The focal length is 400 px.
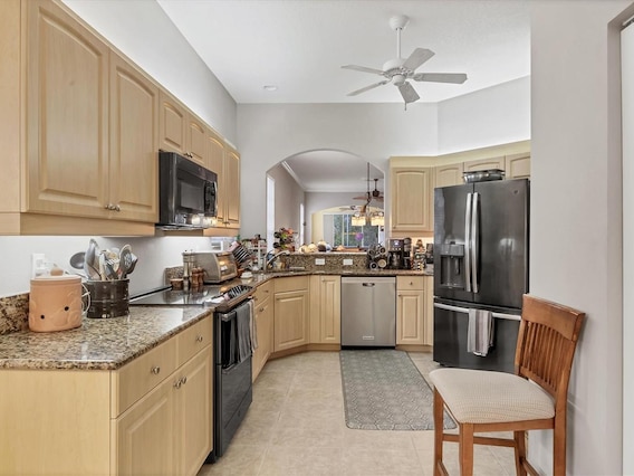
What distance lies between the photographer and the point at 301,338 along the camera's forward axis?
176 inches

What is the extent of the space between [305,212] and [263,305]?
852cm

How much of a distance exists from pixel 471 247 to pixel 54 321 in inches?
124

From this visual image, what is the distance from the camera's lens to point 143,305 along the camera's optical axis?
230 centimetres

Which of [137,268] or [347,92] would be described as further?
[347,92]

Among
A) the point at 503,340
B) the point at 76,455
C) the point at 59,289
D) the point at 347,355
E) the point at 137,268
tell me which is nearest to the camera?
the point at 76,455

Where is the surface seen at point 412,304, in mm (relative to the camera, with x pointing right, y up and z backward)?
(1081, -751, -4477)

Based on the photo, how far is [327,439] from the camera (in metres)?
2.56

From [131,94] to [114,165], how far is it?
1.36 ft

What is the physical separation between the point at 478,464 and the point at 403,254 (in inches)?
110

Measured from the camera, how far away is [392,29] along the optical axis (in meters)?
3.21

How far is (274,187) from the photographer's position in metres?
7.34

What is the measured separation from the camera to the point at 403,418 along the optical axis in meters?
2.84

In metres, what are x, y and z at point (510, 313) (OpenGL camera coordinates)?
(1.66, -0.65, -3.36)

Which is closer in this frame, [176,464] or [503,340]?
[176,464]

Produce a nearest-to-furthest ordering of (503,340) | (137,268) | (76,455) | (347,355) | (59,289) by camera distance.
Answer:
(76,455) < (59,289) < (137,268) < (503,340) < (347,355)

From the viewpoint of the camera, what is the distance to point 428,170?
4.70 m

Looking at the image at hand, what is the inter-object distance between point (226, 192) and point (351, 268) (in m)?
1.88

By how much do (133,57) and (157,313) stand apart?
1669 millimetres

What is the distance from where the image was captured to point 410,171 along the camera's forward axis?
4.73 m

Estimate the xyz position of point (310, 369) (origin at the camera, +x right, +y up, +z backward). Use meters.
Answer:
(-0.06, -1.30, -3.95)

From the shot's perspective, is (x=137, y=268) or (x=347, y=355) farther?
(x=347, y=355)

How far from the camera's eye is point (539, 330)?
1.79 metres
